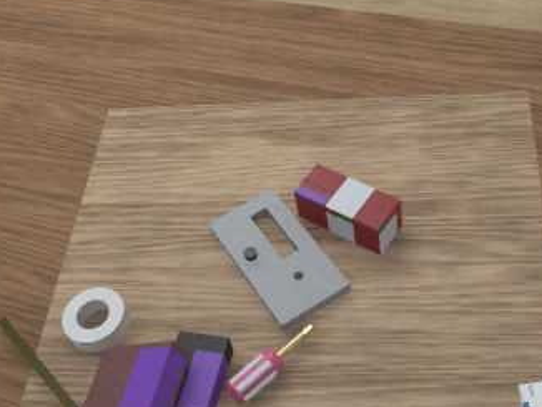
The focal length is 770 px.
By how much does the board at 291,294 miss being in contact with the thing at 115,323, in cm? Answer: ~11 cm
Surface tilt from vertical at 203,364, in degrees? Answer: ~90 deg
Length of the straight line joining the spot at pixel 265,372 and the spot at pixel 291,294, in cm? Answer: ~9 cm
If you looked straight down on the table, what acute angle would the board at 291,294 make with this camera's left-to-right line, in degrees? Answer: ~59 deg
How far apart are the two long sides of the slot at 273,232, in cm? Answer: ~2 cm
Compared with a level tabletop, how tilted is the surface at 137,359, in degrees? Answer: ~24 deg
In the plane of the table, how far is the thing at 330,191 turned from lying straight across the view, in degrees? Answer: ~36 deg
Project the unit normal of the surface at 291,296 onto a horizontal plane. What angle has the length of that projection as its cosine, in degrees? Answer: ~90 deg
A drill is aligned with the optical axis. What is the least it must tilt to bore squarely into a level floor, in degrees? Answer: ~39 deg
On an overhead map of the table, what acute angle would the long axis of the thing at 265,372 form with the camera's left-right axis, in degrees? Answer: ~41 deg
